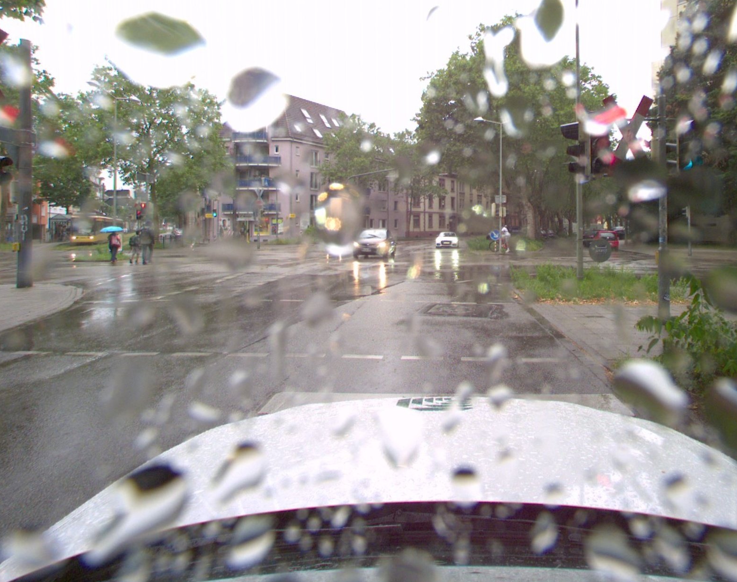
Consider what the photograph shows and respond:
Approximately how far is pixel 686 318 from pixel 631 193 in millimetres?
35767

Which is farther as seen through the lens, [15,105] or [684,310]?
[15,105]

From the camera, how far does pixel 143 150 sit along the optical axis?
4305 cm

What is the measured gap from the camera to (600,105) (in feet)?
20.6

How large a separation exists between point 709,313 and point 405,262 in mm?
12529

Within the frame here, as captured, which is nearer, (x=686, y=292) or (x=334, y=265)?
(x=686, y=292)

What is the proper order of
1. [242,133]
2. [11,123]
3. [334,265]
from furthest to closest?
1. [242,133]
2. [334,265]
3. [11,123]

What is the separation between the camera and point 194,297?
10.6 metres

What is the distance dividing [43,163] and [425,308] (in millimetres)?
7433

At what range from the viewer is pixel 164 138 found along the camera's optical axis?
36.9m

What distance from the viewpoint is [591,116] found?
6432mm

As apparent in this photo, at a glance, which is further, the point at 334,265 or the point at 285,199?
the point at 285,199

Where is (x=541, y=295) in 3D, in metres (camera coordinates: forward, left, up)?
(9.19, -3.61, -0.09)

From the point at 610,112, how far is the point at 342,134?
4934 centimetres

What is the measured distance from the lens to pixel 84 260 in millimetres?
24634

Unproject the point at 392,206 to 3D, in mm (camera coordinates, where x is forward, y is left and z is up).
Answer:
(69106, -3950, 12874)

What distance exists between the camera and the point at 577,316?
719 centimetres

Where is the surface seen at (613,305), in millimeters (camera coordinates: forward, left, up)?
(8287, -4683, -296)

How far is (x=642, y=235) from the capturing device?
41.8 metres

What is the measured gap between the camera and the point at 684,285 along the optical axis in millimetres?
8879

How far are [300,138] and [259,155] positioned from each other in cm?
545

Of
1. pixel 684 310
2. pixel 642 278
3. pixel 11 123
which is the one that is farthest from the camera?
pixel 642 278

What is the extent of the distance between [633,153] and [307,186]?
2047 inches
